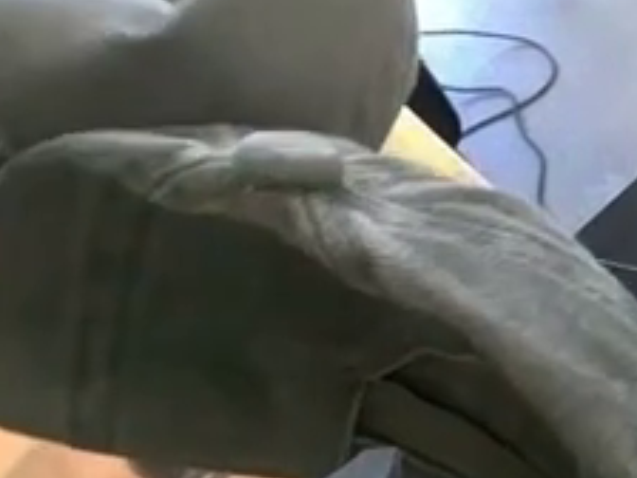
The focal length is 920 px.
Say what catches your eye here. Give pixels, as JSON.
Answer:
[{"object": "darker olive hat", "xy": [311, 325]}]

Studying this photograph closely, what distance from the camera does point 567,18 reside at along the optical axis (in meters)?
1.64

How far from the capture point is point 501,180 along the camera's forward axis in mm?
1536

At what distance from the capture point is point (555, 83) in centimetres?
157.8

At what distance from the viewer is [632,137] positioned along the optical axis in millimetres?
1435

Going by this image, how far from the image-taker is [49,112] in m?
0.19

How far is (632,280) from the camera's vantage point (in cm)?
73.4

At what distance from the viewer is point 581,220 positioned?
1.41 m
